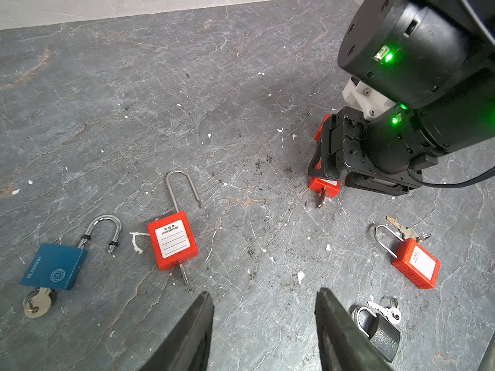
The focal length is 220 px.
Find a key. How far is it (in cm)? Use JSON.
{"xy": [38, 305], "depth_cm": 18.7}
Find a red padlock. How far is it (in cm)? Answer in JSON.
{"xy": [414, 261], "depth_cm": 27.0}
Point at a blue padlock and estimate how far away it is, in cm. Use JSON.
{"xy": [55, 266], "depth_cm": 19.6}
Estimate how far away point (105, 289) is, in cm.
20.7
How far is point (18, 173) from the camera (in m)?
0.237
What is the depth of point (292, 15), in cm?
53.2
